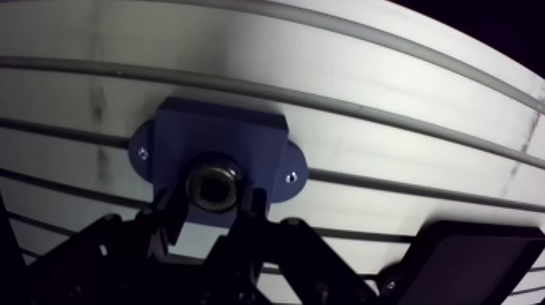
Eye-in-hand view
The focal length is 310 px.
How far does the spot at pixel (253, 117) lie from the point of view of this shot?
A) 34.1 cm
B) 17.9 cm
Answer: B
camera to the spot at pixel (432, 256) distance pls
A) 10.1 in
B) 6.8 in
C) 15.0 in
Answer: A
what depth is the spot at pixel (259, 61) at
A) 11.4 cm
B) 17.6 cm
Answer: B
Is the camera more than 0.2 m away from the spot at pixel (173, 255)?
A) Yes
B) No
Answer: A
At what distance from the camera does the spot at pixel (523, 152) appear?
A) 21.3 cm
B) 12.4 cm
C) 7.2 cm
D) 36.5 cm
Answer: A
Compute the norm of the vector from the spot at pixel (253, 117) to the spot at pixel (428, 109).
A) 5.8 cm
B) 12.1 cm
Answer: B
